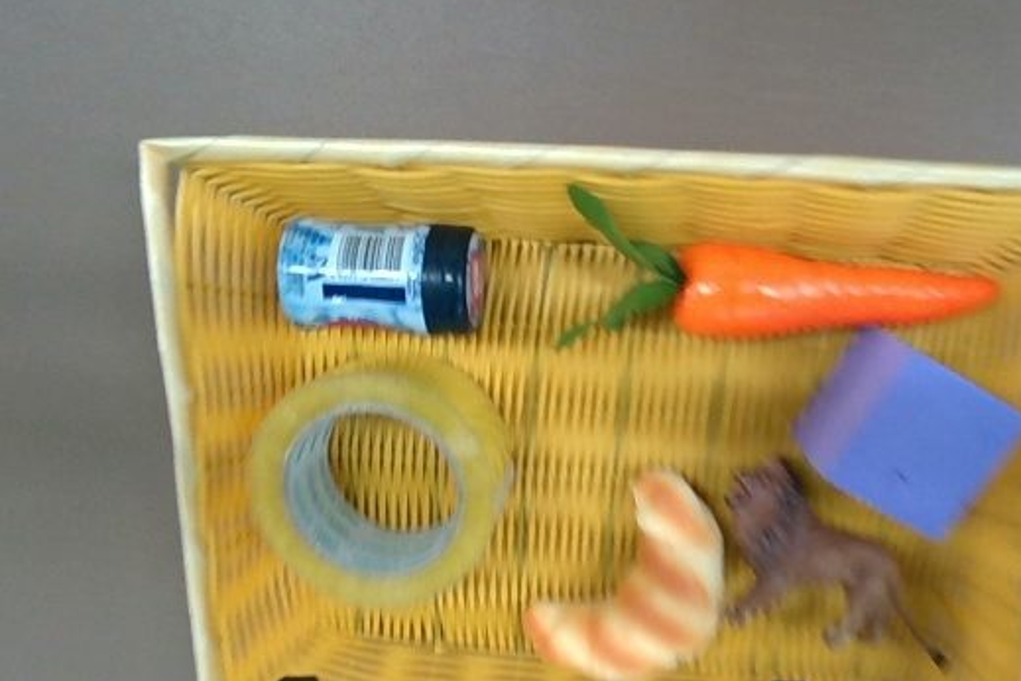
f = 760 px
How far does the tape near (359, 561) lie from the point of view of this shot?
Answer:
35.9 centimeters.
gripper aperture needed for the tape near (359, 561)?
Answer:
11.8 centimeters.
